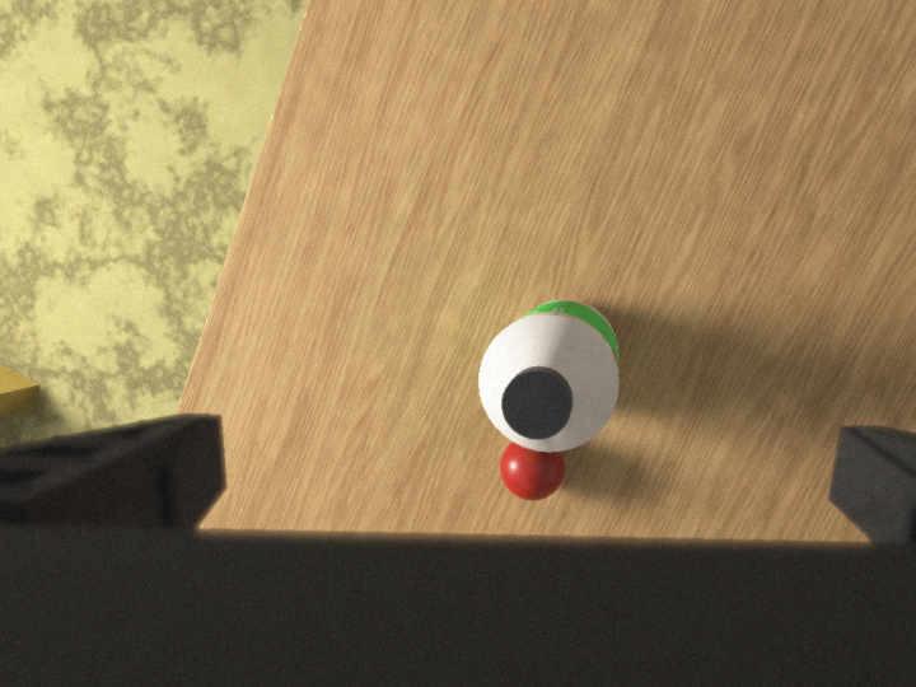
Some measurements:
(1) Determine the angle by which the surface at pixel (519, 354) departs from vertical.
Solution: about 34 degrees
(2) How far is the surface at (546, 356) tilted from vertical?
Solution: about 34 degrees
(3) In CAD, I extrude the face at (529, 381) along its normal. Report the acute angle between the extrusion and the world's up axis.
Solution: about 0 degrees
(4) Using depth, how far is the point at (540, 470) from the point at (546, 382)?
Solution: about 147 millimeters
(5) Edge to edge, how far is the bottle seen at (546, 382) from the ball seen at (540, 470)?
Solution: about 19 millimeters
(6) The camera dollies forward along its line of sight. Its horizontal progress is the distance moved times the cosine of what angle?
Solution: about 75 degrees
